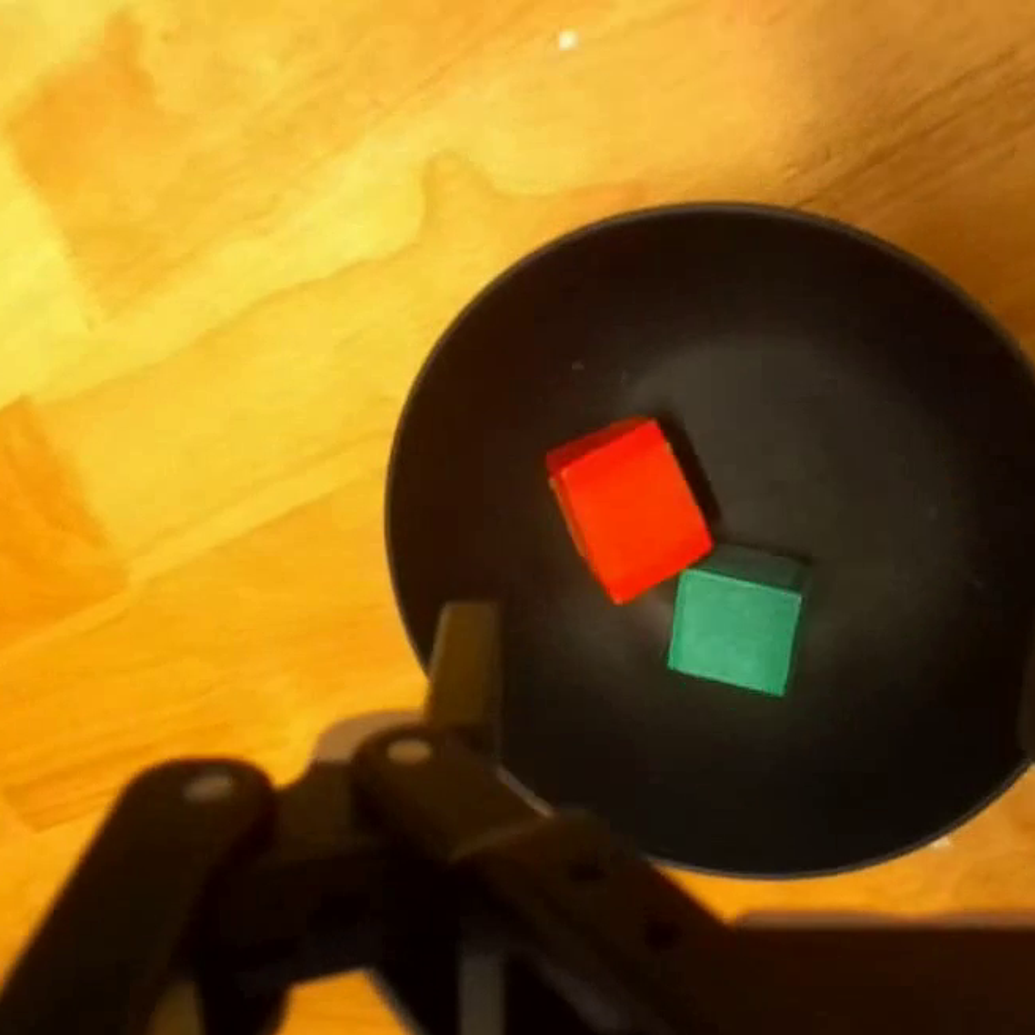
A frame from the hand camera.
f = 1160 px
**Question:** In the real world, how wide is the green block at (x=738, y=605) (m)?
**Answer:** 0.035 m wide.

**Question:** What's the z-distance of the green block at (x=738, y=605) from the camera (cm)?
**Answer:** Roughly 32.7 cm from the viewpoint.

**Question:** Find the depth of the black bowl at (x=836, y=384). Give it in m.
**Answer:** The depth is 0.313 m.

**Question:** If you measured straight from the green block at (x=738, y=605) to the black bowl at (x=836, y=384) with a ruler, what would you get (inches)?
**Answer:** They're about 2.6 in apart.

